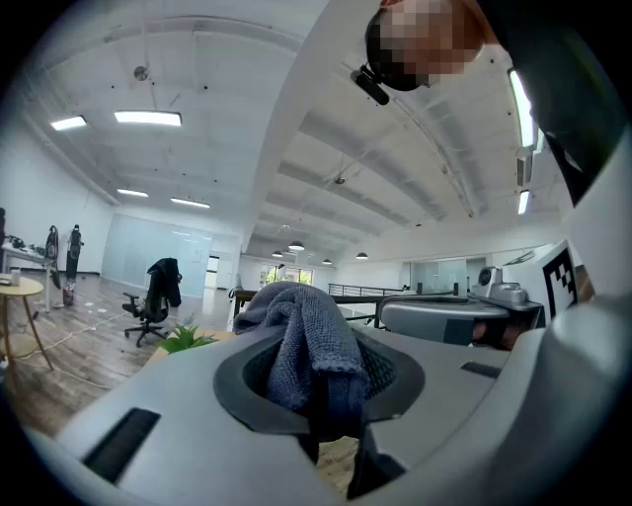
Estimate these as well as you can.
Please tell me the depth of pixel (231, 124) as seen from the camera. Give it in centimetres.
191 centimetres
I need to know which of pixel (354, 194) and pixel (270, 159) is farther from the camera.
pixel (354, 194)
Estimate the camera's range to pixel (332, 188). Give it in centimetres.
395 centimetres
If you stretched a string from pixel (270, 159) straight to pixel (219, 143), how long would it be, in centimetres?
236 centimetres
